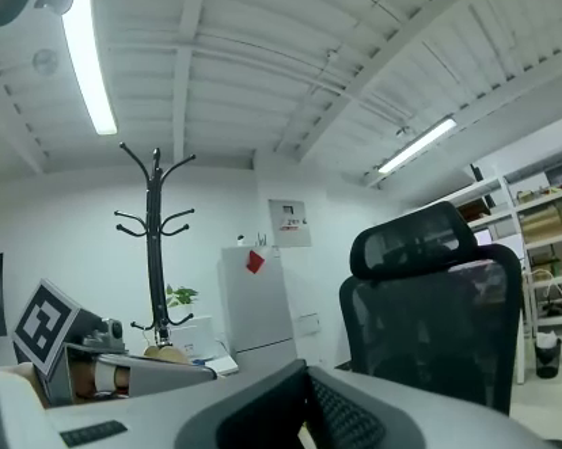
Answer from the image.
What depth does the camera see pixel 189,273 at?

76.3 in.

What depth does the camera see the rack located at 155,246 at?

26.7 in.

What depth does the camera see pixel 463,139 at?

86.5 in.

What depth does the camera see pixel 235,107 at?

78.1 in.

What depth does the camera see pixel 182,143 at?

81.6 in.

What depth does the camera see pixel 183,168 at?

92.1 in.

